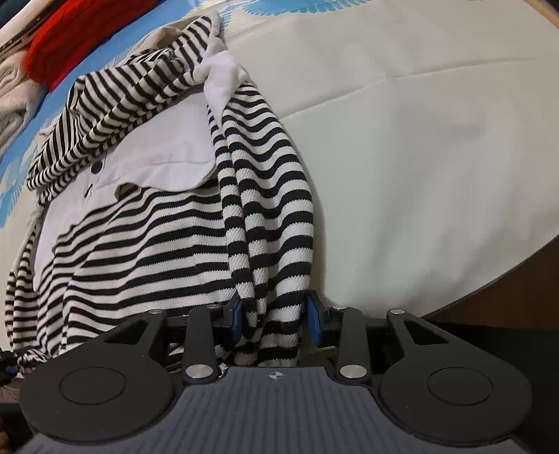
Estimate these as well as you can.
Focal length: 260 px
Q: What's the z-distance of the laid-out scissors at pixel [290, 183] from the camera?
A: I can't find the laid-out scissors in this picture.
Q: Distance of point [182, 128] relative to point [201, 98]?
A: From point [201, 98] to point [182, 128] it is 43mm.
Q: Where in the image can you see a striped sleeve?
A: [266, 210]
